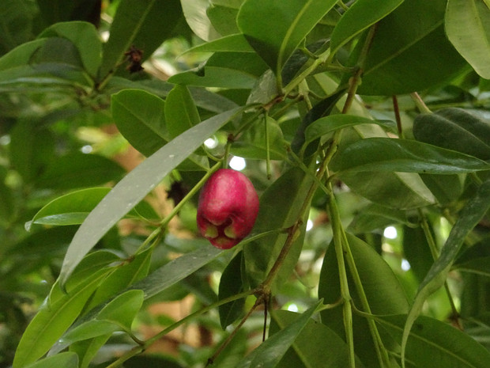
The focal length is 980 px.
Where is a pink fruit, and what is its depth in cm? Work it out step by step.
Location: (227, 208)
Edges: (220, 248), (233, 170)
Size in pixels = √((233 − 220)² + (248 − 170)²) = 79 px
Real size ≈ 3.0 cm
Distance from the camera = focal length × real size / size in pixels = 980 × 3.0 / 79 = 37.2 cm
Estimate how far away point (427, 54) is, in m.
0.413
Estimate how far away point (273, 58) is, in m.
0.365
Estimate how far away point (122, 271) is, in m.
0.416
